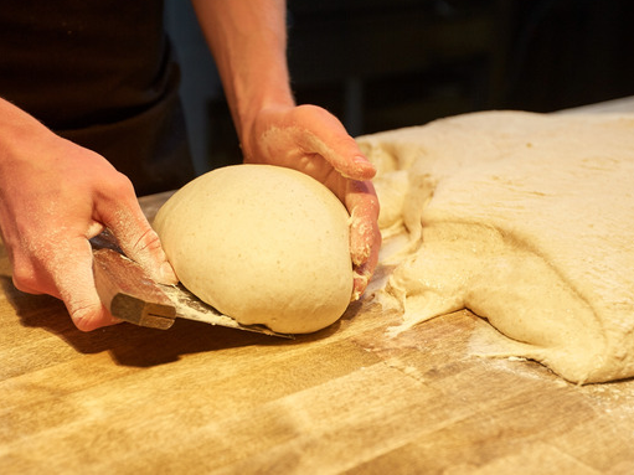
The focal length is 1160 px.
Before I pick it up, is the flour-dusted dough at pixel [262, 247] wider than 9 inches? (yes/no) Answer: no
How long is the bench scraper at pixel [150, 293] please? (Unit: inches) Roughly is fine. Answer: 6 inches
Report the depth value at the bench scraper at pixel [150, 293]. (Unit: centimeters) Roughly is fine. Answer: 84 centimeters
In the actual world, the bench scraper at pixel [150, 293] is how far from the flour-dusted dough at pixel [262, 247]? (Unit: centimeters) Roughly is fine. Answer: 10 centimeters
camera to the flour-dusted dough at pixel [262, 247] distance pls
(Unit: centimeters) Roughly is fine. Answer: 89 centimeters
